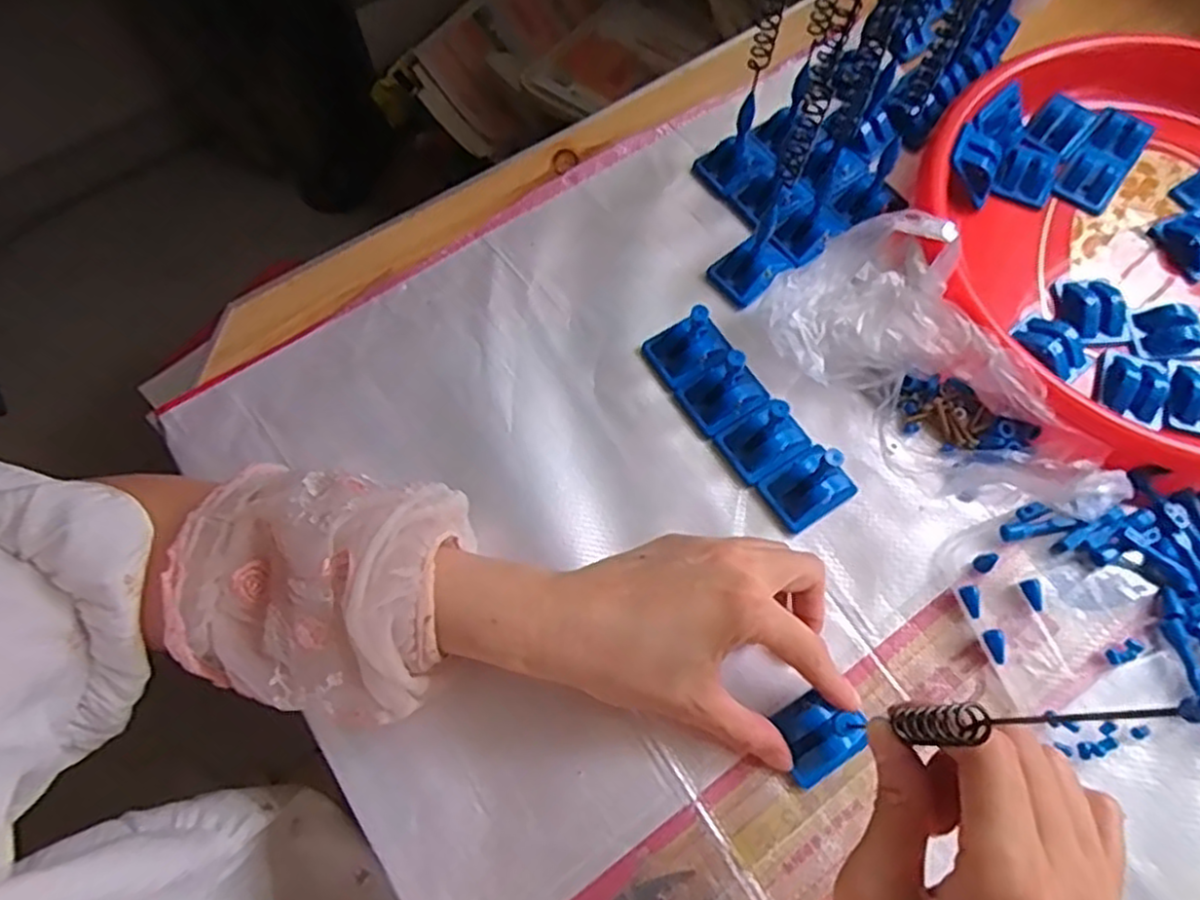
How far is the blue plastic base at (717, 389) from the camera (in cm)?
39.3
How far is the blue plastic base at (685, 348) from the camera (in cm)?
40.4
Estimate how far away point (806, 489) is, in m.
0.367
